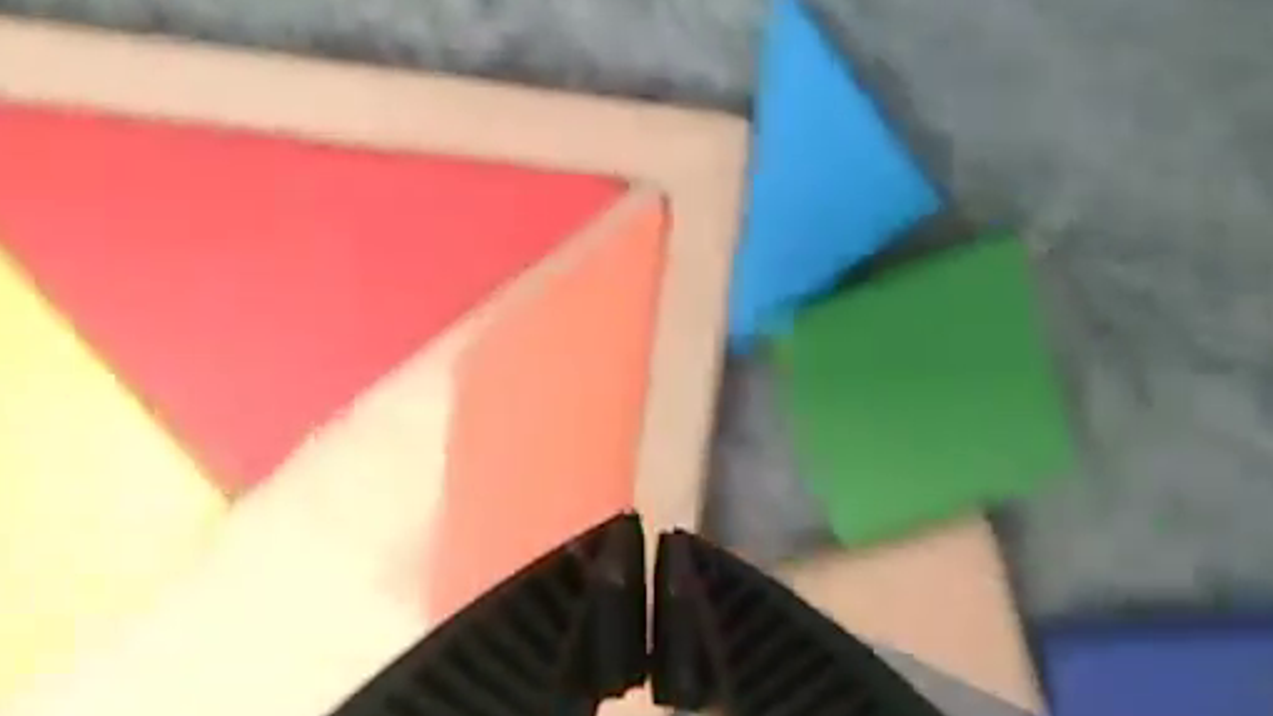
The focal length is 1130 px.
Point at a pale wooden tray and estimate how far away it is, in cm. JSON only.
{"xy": [702, 253], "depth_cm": 15.2}
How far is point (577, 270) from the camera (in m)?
0.152
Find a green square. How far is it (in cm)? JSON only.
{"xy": [924, 387], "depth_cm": 15.7}
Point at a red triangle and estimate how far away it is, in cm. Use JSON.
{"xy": [263, 273], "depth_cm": 15.1}
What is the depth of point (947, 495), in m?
0.160
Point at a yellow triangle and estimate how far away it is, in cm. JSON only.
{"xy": [16, 500], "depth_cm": 16.0}
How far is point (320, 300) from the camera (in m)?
0.152
